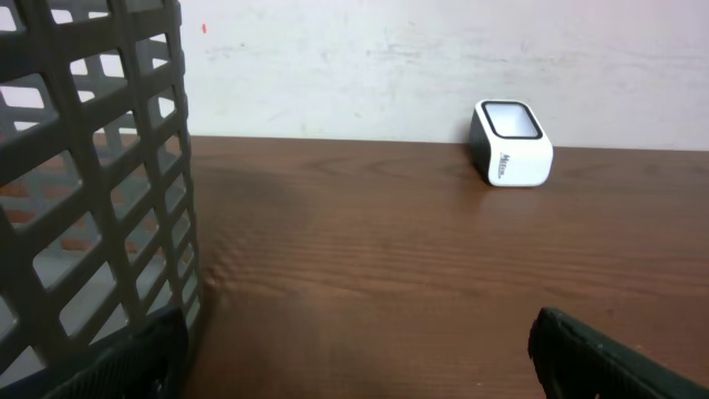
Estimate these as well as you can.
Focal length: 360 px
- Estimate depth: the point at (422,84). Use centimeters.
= 55.0
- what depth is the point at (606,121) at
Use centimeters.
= 58.5
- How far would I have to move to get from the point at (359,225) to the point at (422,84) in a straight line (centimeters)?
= 27.2
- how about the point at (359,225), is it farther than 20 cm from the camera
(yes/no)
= yes
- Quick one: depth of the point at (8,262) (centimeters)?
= 9.6
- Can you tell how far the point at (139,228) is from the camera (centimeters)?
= 15.9
